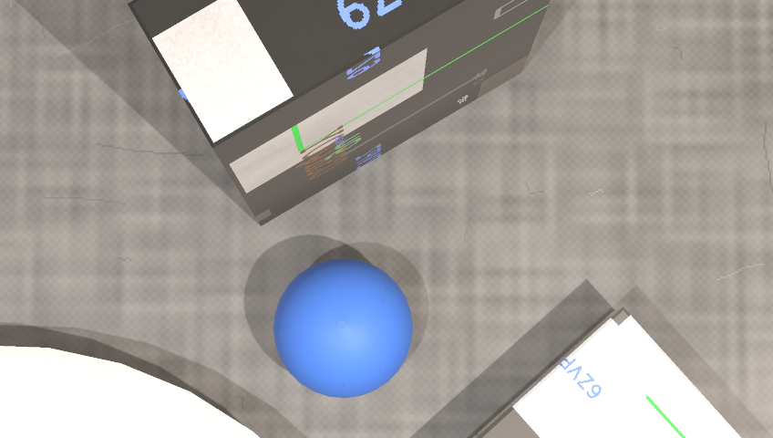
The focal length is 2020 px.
Determine the distance from the point at x=640, y=377 to the ball at x=343, y=328. (Unit: centimetres)
Answer: About 8.5 cm
is the ball at x=343, y=328 closer than 30 cm to the camera
Answer: Nope
How far does the camera sit from the point at x=218, y=425 (centimetres)?
Answer: About 57.0 cm
how far the point at x=710, y=429 from the point at x=130, y=294
(Unit: centimetres)
Answer: About 17.3 cm
Guess how far the point at x=84, y=31 is from the lens. (Unit: centimetres)
Answer: About 60.6 cm
Need depth of the point at x=640, y=377 from the camera. (Unit: centimetres)
Answer: About 56.7 cm
Camera-to-point at x=710, y=429 range (centimetres)?
Answer: About 56.6 cm
Give the 3D distance separating the point at x=84, y=31 and the point at x=567, y=300. (Unit: centimetres)
Answer: About 16.5 cm
